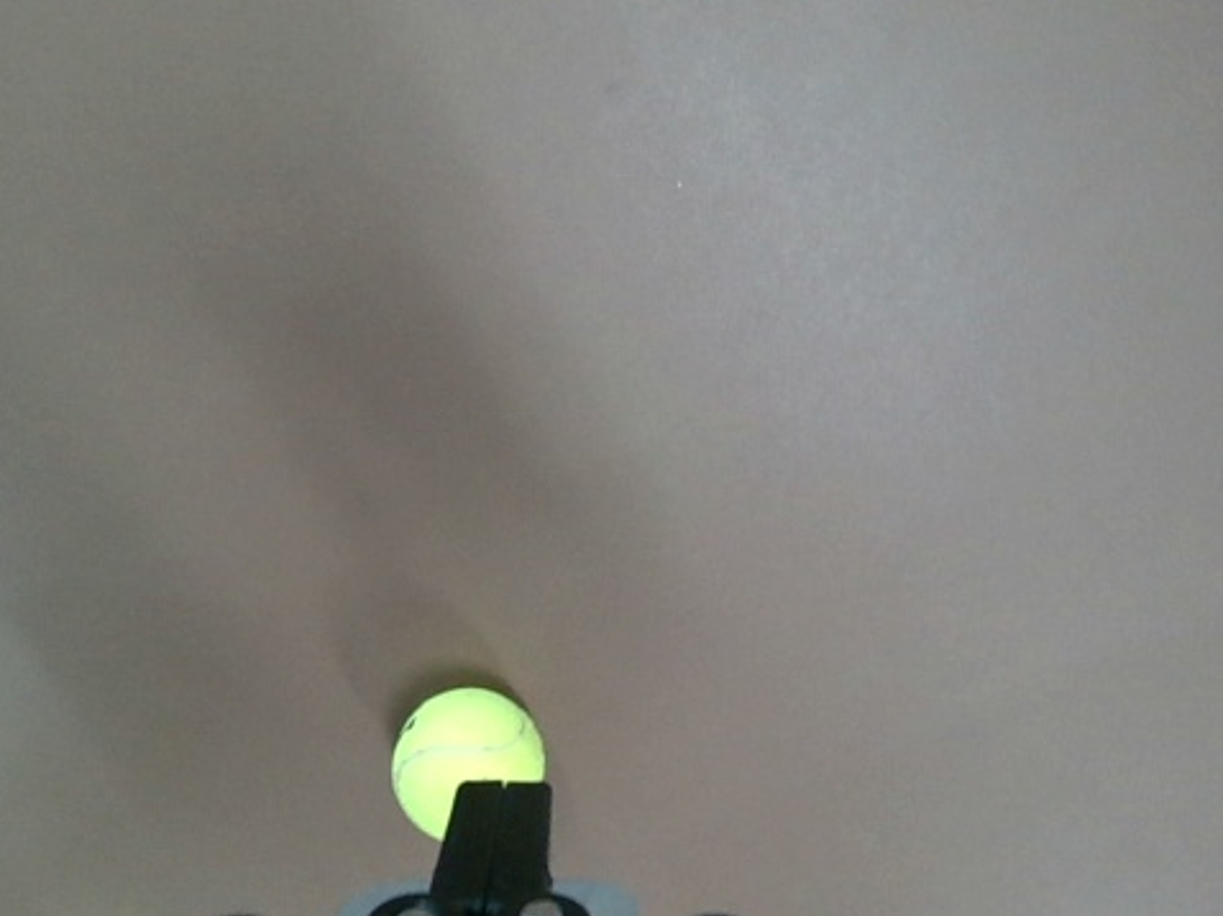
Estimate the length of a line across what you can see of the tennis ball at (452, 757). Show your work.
Actual size ≈ 6.4 cm
Endpoints: (395, 791), (525, 715)
Size in the image = √((525 − 395)² + (791 − 715)²) = 151 px
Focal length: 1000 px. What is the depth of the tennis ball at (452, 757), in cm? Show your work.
Distance = focal length × actual size ÷ size in the image = 1000 × 6.4 ÷ 151 = 42.4 cm
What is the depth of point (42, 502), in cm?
45.0
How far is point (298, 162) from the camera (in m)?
0.41
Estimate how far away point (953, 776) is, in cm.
45.5
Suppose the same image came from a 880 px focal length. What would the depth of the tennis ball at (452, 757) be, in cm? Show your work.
Distance = focal length × actual size ÷ size in the image = 880 × 6.4 ÷ 151 = 37.3 cm
